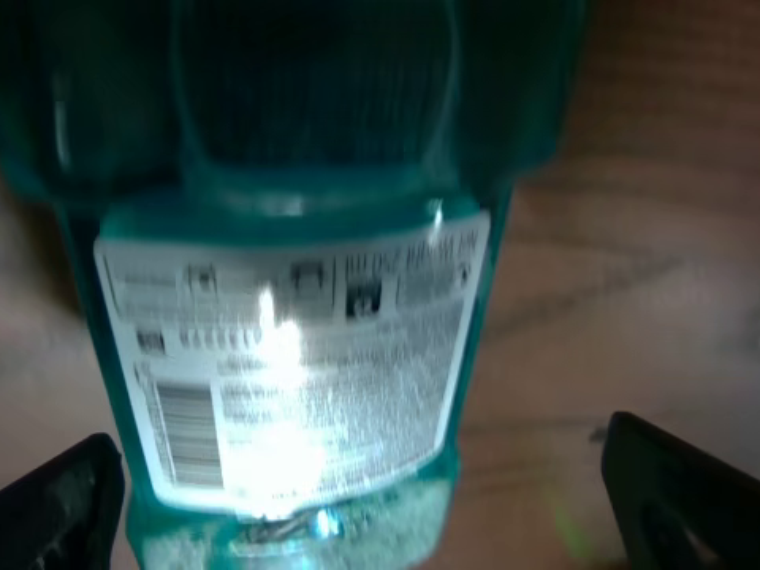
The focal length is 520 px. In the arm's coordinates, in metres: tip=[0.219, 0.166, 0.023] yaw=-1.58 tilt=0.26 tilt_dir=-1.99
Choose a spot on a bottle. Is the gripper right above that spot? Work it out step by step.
Bottle: at (315, 339)
Spot straight below the gripper: (347, 471)
Offset right in the image ≈ -0.005 m
Offset up in the image ≈ 0.034 m
Image right, in the arm's axes = (cos(yaw), sin(yaw)) = (cos(-1.58), sin(-1.58)) = (-0.009, -1.000)
Image up, in the arm's axes = (-sin(yaw), cos(yaw)) = (1.000, -0.009)
Move = offset right × image right + offset up × image up = -0.005 × (-0.009, -1.000) + 0.034 × (1.000, -0.009) = (0.034, 0.005) m
Target = tip + move = (0.219, 0.166) + (0.034, 0.005) = (0.253, 0.171) m
Length of the move = √(0.034² + 0.005²) = 0.034 m
Lined up (within 0.02 m)? 0.034 ≥ 0.02, so no
